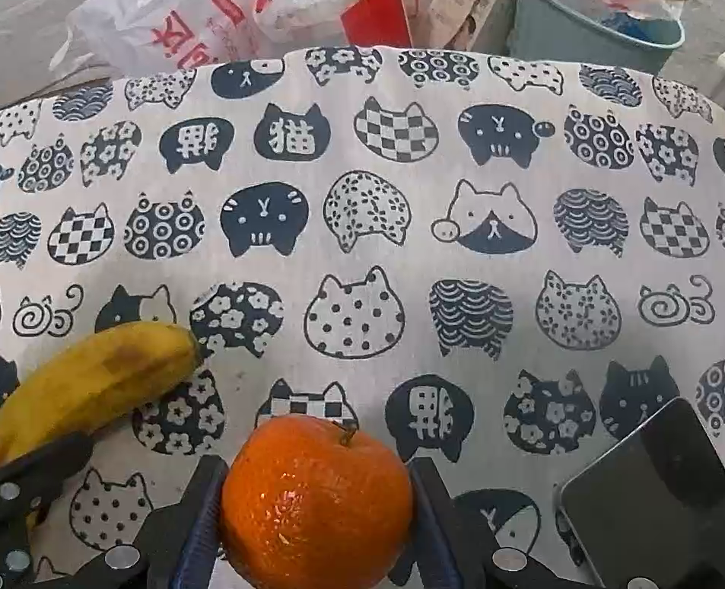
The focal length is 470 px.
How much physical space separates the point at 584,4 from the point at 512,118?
39.4cm

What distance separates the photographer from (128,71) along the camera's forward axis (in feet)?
1.838

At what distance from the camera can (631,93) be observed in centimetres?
22.0

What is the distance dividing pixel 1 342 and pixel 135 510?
0.115 meters

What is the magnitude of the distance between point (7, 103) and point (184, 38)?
55.1 centimetres

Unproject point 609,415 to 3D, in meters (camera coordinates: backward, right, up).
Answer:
(-0.170, 0.103, -0.046)

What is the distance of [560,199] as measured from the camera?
8.20 inches

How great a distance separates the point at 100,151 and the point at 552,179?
0.232 meters

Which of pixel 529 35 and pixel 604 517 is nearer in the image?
pixel 604 517

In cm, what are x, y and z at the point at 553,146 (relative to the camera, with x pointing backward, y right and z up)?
(-21.2, 9.5, 7.5)

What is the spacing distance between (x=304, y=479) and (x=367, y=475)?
0.044ft

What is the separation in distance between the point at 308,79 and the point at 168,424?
17.5cm

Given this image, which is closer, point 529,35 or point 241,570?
point 241,570

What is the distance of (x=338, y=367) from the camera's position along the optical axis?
0.183 m

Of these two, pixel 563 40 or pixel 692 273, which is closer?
pixel 692 273

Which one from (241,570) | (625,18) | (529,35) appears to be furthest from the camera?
(529,35)

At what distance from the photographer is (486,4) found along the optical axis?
539mm

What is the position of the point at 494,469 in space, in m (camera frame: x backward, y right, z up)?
(-0.166, 0.052, -0.065)

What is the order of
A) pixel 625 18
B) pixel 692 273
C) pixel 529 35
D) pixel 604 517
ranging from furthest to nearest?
pixel 529 35 → pixel 625 18 → pixel 692 273 → pixel 604 517

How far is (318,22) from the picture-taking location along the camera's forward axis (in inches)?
18.10

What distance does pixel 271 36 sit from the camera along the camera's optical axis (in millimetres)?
493

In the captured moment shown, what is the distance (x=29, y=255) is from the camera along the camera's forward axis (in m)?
0.202

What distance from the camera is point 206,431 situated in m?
0.174
